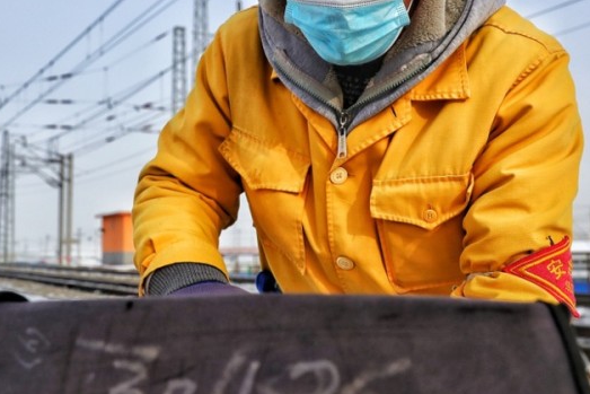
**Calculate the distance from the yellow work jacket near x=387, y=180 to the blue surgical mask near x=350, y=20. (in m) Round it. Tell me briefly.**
Close to 0.18 m.

